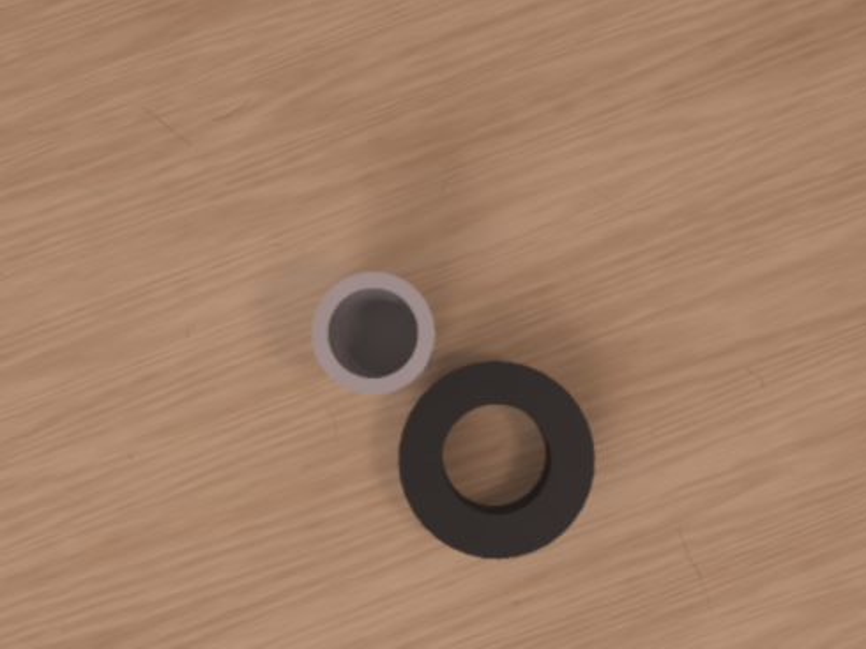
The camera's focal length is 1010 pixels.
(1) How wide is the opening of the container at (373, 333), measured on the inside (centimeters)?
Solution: about 2.4 cm
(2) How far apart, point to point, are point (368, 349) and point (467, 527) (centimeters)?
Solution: about 6.2 cm
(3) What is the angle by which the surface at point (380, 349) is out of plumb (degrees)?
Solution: about 90°
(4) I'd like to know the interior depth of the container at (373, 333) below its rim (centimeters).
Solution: about 4.1 cm
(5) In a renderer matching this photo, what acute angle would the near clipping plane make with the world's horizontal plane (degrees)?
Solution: about 3°
